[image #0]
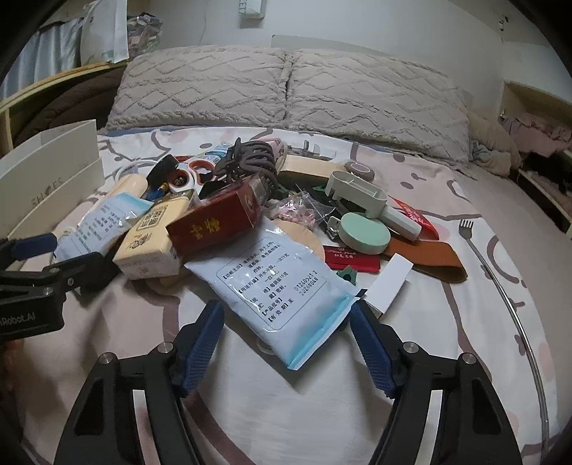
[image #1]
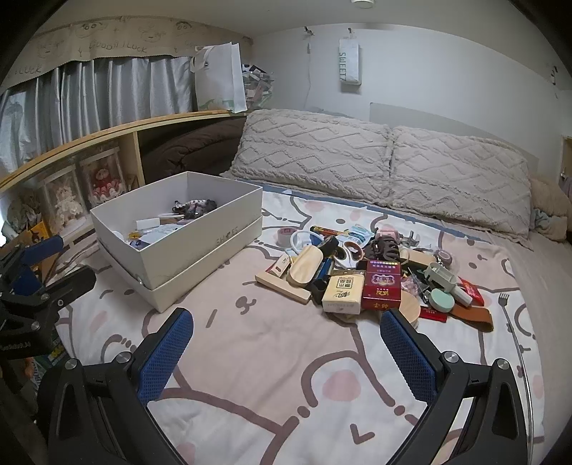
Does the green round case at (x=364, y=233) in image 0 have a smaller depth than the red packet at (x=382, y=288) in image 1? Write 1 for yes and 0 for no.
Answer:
1
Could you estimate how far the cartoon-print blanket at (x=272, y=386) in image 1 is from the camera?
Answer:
0.21 m
